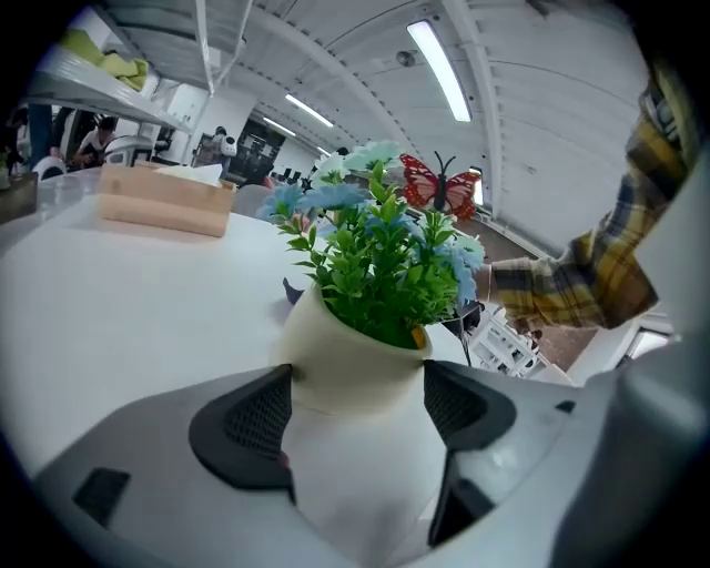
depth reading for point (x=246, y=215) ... 0.88 m
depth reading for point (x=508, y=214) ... 3.10 m
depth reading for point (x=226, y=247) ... 0.22 m
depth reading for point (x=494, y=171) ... 2.00 m
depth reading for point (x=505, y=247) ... 3.40 m
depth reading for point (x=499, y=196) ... 2.71 m
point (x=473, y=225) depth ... 3.87 m
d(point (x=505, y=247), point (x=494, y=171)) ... 2.26 m
